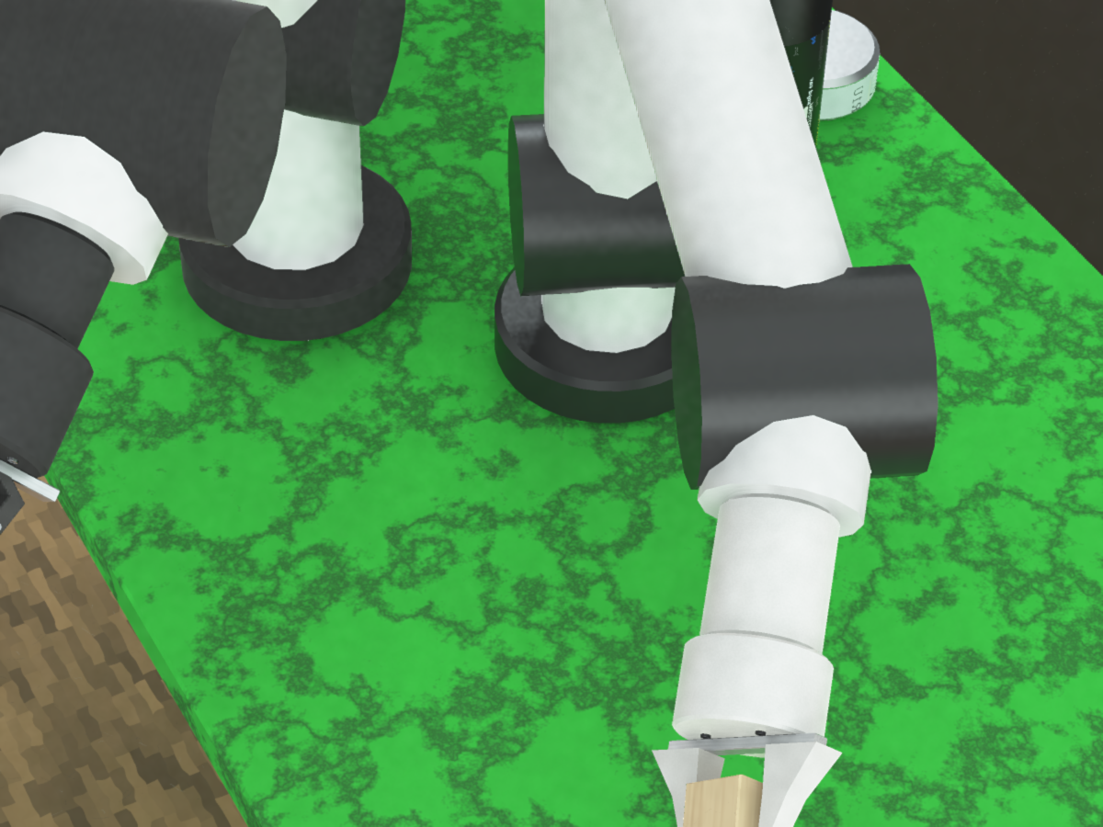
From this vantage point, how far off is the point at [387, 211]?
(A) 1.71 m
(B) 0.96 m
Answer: A
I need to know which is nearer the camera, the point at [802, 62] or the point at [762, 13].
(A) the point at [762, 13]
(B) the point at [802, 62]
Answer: A
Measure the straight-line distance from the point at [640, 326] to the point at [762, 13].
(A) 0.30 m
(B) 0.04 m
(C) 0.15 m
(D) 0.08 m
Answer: A
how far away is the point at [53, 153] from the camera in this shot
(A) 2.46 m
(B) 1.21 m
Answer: B
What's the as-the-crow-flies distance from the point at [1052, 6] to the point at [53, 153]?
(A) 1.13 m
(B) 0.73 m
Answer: A
